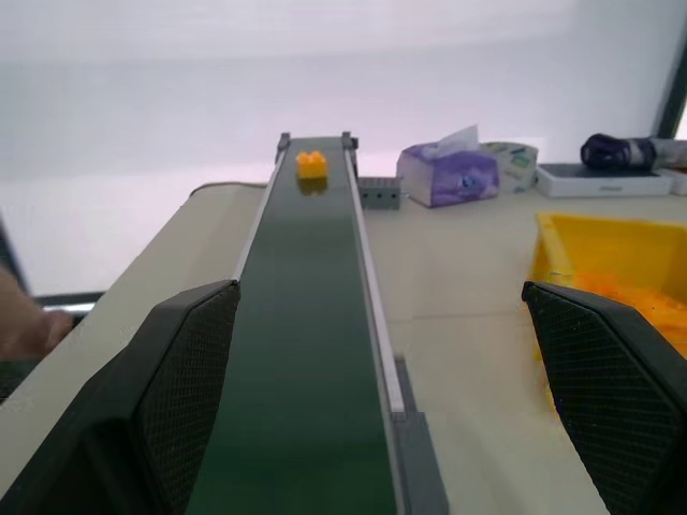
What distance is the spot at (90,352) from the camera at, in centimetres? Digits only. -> 32.9
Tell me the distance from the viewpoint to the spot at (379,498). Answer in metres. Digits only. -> 0.135
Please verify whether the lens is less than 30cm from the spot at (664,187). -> Nope.
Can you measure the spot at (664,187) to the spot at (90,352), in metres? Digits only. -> 0.752
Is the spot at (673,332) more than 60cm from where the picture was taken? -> Nope.
